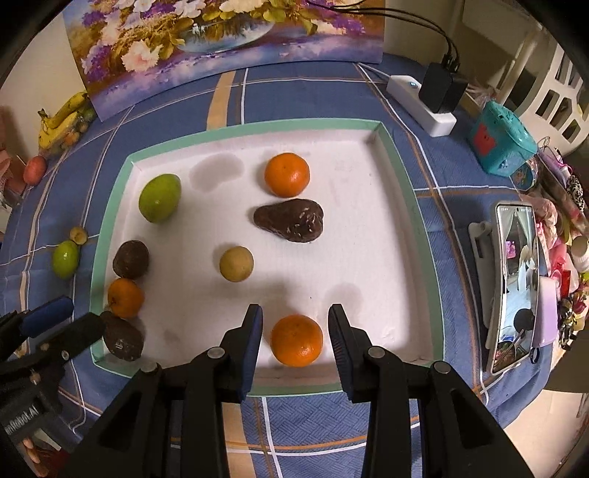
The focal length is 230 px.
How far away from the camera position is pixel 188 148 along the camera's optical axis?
0.687 feet

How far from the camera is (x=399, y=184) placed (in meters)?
0.18

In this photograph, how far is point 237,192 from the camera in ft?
0.67

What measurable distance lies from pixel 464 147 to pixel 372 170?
170mm

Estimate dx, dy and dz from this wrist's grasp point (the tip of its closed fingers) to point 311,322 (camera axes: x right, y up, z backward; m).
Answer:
(0.010, -0.009, -0.012)

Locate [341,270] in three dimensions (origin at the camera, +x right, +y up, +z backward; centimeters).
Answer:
(3.8, -1.4, -17.6)

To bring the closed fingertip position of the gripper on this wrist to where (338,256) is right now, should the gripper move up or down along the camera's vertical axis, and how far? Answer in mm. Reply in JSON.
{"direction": "up", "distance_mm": 33}

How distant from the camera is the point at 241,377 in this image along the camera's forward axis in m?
0.07

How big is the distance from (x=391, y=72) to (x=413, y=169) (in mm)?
262

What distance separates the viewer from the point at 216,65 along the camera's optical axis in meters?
0.28

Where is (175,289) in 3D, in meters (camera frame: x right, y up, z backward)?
(-0.103, -0.033, -0.174)

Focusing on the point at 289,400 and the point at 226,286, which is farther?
the point at 226,286

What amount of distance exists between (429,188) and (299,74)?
0.26 m

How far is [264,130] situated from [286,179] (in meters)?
0.08

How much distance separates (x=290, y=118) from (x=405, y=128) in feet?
0.47

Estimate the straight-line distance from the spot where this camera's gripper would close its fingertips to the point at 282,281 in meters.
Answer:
0.05

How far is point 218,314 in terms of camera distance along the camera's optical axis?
16.7cm

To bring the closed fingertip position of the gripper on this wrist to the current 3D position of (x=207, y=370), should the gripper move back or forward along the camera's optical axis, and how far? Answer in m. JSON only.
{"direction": "back", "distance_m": 0.064}

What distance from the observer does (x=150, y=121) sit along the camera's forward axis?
25.5cm

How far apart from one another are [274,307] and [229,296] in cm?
3.7

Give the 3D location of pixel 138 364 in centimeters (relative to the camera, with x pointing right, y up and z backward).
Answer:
(-14.0, -10.2, -15.0)

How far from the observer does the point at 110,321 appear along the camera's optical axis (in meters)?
0.13

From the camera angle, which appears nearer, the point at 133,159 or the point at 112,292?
the point at 112,292

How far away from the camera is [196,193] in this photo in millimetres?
205

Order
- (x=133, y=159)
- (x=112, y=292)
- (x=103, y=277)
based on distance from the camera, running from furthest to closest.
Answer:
(x=133, y=159) → (x=103, y=277) → (x=112, y=292)

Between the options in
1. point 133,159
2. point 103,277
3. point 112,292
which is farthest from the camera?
point 133,159
